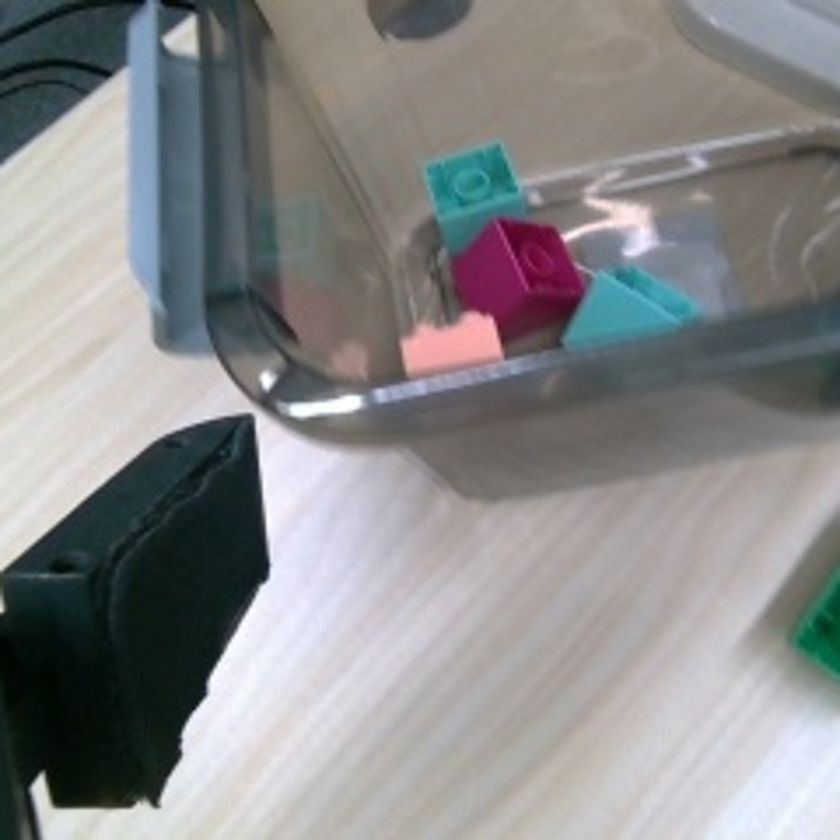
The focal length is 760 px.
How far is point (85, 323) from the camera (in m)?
0.307
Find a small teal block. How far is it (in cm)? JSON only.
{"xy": [474, 187], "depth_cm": 28.0}
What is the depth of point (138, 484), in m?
0.080
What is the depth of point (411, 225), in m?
0.304
